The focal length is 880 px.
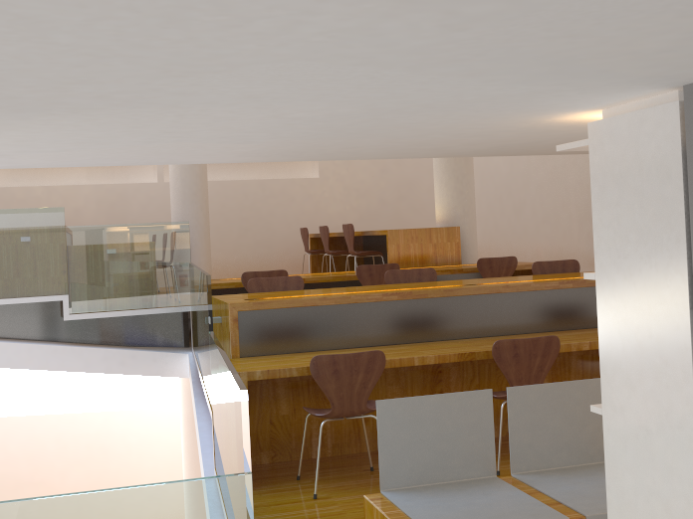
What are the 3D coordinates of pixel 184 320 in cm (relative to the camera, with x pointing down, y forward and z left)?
(57, 827, 152)

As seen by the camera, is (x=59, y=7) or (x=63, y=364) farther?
(x=63, y=364)

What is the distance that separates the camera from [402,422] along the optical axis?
10.7 feet

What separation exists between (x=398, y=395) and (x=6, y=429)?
752 cm

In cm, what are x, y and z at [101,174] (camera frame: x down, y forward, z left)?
(-112, 1154, 324)

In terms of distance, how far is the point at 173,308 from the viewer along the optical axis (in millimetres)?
7992

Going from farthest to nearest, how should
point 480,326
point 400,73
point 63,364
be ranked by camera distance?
point 63,364
point 480,326
point 400,73

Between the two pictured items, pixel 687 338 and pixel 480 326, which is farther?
pixel 480 326

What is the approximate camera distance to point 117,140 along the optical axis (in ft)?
7.43

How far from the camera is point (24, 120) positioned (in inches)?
71.9

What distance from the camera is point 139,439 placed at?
1153 centimetres

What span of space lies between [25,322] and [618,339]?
6.67 m

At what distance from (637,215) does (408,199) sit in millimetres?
10581

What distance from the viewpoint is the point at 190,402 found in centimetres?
985

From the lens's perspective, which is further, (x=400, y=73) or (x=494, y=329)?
(x=494, y=329)

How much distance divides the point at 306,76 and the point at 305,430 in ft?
11.1

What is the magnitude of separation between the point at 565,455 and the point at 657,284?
167cm

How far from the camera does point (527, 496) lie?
3100 millimetres

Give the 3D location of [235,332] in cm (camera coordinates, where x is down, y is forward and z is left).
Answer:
(41, 500, 63)

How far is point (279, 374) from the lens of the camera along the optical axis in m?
4.54

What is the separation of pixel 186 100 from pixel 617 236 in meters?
1.04

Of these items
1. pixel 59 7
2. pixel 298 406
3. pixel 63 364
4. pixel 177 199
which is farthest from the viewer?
pixel 177 199

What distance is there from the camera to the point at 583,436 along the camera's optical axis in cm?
346
